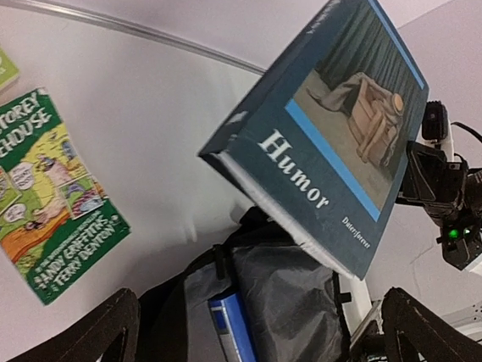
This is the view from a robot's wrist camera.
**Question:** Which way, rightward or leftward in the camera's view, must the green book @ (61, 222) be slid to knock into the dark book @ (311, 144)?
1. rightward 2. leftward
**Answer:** 1. rightward

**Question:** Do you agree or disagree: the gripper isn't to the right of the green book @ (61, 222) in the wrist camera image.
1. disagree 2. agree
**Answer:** 1. disagree

